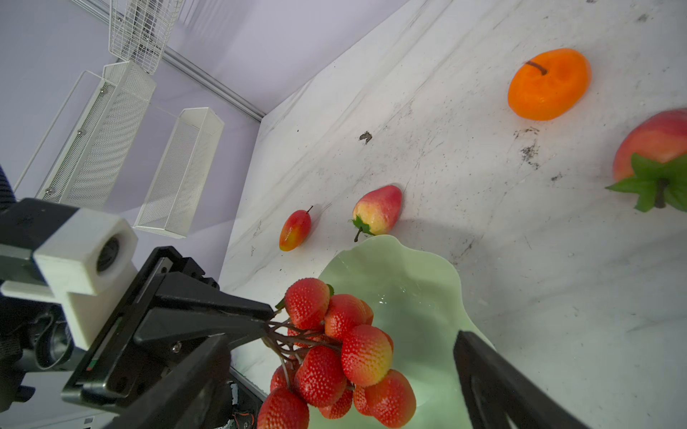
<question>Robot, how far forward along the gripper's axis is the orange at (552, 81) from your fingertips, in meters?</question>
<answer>Approx. 0.184 m.</answer>
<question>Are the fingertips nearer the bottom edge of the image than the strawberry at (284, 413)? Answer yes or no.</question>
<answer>No.</answer>
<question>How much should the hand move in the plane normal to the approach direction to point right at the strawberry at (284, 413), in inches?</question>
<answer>Left by 1.4 in; down by 4.2 in.</answer>
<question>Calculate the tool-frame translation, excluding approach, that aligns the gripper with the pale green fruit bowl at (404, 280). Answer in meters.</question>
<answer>Right by 0.079 m; down by 0.112 m.</answer>
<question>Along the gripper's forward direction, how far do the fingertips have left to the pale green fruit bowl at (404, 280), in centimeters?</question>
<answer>Approx. 15.4 cm.</answer>
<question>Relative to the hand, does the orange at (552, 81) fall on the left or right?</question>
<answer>Right.</answer>
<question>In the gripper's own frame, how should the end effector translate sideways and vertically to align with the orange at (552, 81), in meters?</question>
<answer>Right by 0.200 m; up by 0.085 m.</answer>
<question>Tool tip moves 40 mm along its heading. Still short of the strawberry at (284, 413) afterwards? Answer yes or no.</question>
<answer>No.</answer>
